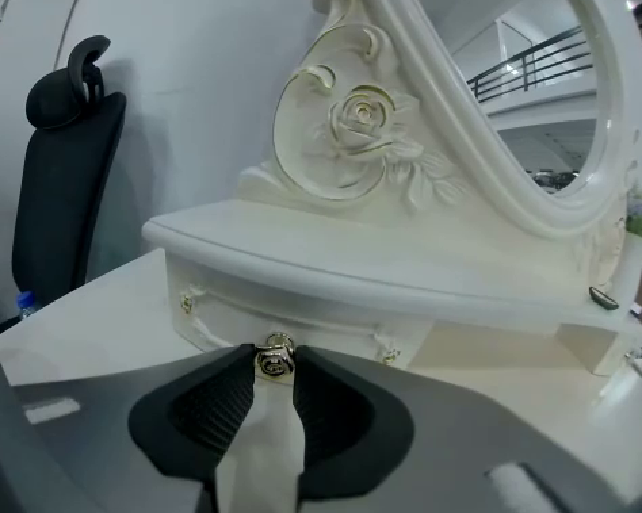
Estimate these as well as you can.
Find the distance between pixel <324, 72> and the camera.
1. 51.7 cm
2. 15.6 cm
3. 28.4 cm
2
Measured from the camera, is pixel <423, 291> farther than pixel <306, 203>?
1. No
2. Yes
1
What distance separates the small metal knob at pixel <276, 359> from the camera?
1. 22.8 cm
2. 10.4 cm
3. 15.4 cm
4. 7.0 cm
2
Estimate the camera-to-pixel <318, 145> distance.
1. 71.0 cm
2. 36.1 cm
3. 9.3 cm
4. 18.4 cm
4
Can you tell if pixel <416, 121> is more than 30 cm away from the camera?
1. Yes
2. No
2
